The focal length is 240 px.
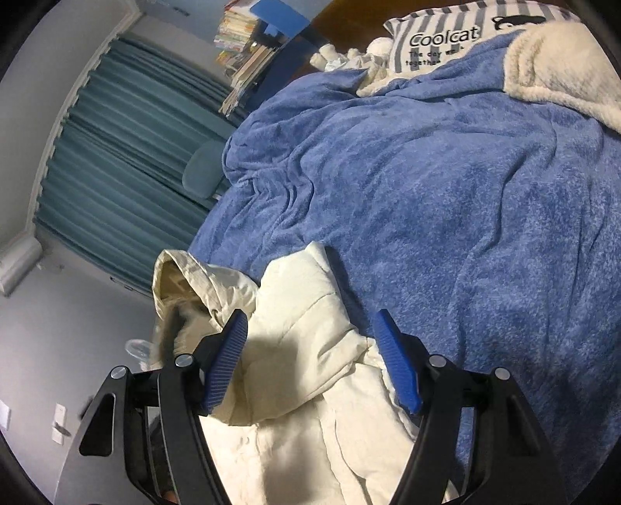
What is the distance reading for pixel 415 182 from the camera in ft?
0.84

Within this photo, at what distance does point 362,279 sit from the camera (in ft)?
1.07

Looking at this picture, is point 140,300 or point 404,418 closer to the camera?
point 404,418

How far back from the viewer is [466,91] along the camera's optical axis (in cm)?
28.8

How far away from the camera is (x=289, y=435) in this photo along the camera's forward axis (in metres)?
0.26

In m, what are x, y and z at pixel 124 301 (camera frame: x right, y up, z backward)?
(-2.132, -0.519, -2.073)

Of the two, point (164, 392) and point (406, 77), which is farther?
point (406, 77)

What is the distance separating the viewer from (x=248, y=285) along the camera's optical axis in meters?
0.51

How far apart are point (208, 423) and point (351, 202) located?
22.93 inches

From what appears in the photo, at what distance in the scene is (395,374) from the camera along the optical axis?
0.08 metres

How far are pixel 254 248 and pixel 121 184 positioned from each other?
212.9 centimetres

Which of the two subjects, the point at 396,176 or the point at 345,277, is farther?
the point at 345,277

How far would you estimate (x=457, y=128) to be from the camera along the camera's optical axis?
0.864 feet

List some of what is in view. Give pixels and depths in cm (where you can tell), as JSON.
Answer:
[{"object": "jacket", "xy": [311, 388], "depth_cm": 25.5}, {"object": "hood", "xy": [186, 279]}, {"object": "chair", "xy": [202, 166], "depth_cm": 128.5}, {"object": "fluffy white throw", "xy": [558, 65]}, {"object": "blue blanket", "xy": [446, 193], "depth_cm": 22.0}, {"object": "striped pillow", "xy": [439, 38]}]

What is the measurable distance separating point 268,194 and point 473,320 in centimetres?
67.4

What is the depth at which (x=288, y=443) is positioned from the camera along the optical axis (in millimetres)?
245

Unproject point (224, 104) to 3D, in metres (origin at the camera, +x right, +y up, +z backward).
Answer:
(-0.615, 1.062, -1.359)

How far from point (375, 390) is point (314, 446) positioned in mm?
114
